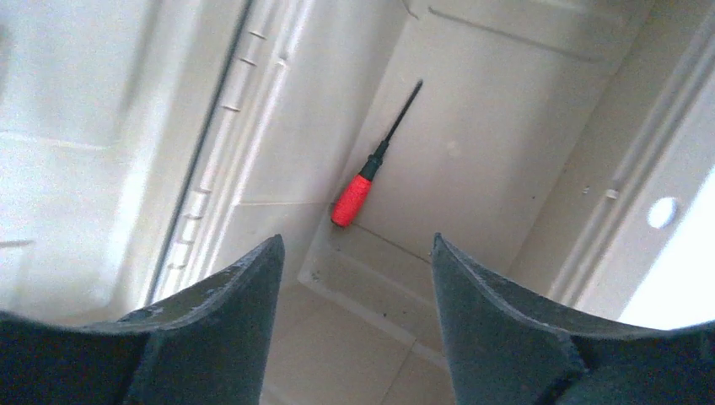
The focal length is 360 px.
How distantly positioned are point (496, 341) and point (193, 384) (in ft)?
0.21

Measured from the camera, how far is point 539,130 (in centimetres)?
32.4

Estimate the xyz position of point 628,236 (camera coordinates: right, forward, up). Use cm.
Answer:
(12.8, 17.1, -1.6)

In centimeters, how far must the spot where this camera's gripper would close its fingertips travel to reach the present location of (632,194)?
13.5

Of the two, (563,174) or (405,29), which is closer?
(563,174)

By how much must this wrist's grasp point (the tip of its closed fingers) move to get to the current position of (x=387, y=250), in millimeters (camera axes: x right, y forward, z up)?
(29, 230, -33)

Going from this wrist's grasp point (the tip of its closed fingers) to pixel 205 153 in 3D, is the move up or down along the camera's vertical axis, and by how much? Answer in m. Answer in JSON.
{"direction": "up", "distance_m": 0.049}

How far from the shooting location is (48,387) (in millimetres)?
41

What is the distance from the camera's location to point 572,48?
31.3 centimetres

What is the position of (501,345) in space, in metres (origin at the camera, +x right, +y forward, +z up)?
(0.030, 0.077, -0.030)

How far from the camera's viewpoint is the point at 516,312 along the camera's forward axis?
0.07m

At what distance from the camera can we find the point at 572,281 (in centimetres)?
18.7

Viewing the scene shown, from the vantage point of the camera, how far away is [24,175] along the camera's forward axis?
7.61 inches

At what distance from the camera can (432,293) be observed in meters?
0.37

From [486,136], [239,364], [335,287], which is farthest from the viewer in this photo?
[335,287]

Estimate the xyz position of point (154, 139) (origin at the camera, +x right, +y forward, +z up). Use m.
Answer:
(-0.134, 0.236, 0.041)

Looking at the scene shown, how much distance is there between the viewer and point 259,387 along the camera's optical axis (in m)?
0.12

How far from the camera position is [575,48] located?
0.31m

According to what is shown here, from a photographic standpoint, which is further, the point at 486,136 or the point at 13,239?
the point at 486,136

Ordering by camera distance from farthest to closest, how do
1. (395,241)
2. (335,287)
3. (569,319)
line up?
(335,287), (395,241), (569,319)

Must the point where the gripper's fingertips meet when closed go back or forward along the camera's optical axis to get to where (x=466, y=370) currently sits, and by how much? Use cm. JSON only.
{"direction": "back", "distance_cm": 4.9}

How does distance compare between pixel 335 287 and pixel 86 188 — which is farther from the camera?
pixel 335 287

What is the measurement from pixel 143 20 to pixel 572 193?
0.956 ft

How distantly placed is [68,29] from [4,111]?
5.0 cm

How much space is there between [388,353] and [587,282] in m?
0.22

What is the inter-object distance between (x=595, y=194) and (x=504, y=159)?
142 millimetres

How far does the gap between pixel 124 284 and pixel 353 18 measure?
0.26 m
